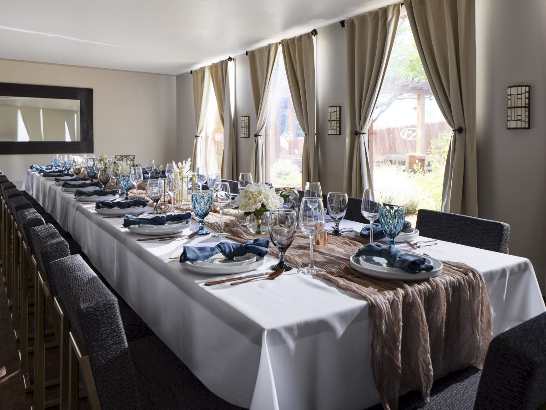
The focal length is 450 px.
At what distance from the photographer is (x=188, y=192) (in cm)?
339

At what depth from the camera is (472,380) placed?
133cm

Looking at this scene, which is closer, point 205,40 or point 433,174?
point 433,174

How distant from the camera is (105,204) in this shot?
253cm

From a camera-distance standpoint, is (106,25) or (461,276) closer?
(461,276)

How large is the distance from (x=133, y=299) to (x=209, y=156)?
757 cm

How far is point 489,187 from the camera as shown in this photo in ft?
13.7

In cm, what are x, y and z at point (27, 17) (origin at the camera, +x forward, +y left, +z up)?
(558, 307, 234)

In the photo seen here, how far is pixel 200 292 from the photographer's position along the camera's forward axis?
4.03ft

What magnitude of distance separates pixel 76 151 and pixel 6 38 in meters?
2.90

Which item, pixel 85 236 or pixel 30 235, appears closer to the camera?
pixel 30 235

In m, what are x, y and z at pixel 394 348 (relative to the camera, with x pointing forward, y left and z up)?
(1.15, -0.31, -0.37)

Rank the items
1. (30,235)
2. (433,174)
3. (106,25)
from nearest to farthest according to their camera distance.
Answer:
(30,235), (433,174), (106,25)

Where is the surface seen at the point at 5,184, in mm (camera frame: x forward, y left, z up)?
(3592, 2150, 163)

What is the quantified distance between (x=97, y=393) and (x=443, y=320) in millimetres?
926

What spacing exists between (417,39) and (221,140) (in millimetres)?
4949

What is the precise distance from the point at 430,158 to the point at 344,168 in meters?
1.16

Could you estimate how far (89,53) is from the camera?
25.3 ft

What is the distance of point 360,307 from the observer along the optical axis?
112 centimetres

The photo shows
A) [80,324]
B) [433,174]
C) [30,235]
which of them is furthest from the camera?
[433,174]

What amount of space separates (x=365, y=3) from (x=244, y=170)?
3.73 meters

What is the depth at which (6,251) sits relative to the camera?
3.50 metres

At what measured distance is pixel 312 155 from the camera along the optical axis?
6.02 metres
